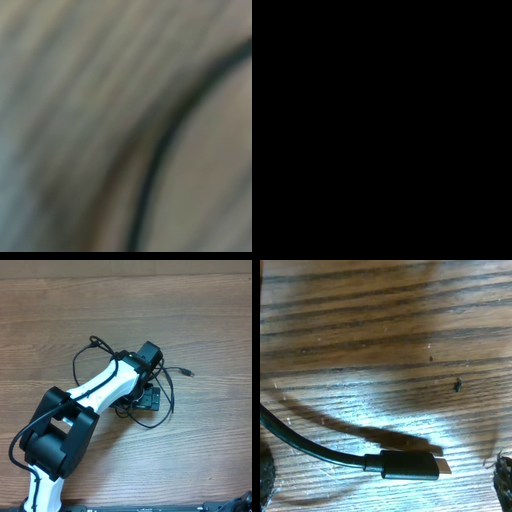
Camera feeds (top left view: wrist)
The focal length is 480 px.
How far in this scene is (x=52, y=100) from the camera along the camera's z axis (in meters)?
0.131

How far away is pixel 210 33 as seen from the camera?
0.142 meters

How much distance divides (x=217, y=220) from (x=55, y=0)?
74 mm

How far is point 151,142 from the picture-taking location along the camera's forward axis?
0.440 feet

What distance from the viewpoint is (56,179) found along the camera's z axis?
12.8 cm

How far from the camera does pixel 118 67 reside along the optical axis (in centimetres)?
13.5

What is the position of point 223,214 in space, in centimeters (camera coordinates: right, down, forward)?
(2.4, 2.3, 13.5)

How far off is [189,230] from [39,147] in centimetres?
4.5

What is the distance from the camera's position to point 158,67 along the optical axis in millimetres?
137

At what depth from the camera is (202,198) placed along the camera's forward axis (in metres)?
0.135

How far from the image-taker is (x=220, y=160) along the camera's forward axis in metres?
0.137

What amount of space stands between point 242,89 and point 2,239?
7.7 cm

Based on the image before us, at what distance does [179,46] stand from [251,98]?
0.078 ft

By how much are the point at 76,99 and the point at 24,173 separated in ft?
0.081

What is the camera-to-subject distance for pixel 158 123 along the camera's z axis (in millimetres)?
135

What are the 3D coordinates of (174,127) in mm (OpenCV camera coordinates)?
(12, 0, 136)

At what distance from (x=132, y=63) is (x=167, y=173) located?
31 millimetres

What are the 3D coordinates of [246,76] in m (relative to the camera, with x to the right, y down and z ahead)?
(0.031, -0.014, 0.142)
